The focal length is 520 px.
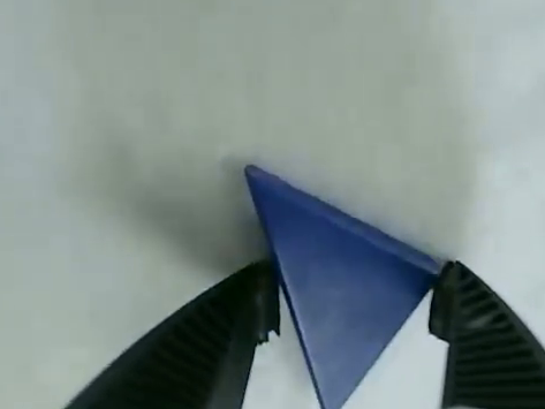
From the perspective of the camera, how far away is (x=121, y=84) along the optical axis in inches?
3.93

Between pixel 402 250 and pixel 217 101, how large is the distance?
0.050 meters

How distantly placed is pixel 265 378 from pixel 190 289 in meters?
0.031

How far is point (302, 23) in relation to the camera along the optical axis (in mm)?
96

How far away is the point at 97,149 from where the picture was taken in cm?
10.5

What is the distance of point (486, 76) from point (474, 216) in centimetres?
3.1

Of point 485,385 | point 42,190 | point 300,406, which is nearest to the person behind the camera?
point 485,385

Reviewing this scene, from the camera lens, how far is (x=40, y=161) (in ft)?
0.347

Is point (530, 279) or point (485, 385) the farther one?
point (530, 279)

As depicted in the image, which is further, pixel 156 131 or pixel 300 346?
pixel 300 346

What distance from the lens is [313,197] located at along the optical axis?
0.109 m

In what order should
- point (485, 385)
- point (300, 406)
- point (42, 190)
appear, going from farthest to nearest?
point (300, 406) → point (42, 190) → point (485, 385)

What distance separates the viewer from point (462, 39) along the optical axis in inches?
3.85

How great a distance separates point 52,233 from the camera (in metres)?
0.112

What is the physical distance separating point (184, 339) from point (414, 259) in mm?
50

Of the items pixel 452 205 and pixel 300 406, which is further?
pixel 300 406

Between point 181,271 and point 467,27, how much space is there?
3.06 inches

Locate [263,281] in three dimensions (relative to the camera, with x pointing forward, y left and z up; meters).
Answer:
(0.113, 0.002, -0.017)

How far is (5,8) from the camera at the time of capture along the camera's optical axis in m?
0.094

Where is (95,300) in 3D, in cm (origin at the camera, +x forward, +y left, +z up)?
(11.9, 4.0, -2.1)

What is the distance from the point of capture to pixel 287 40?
9.7cm

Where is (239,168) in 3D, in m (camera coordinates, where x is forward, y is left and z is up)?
(0.107, 0.007, 0.007)

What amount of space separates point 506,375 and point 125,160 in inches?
3.19
